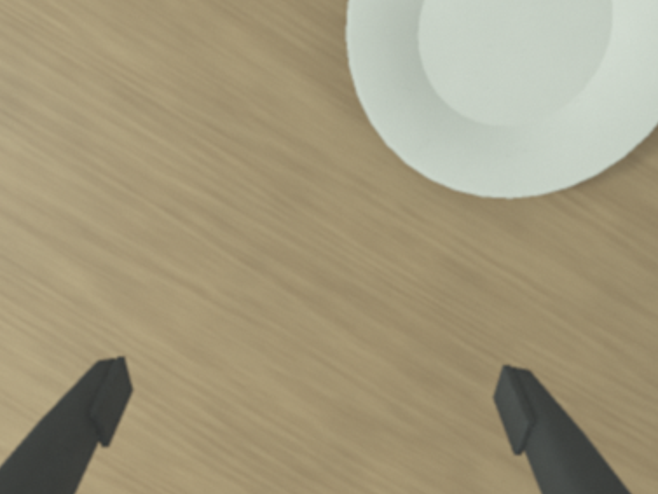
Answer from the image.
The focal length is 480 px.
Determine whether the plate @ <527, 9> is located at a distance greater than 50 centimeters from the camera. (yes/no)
No
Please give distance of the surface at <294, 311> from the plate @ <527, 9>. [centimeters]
21.8 centimeters
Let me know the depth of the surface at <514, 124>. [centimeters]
26.3 centimeters
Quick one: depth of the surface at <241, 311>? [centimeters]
31.2 centimeters
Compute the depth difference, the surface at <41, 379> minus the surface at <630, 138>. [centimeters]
8.7 centimeters
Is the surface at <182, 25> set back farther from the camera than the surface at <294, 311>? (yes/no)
No
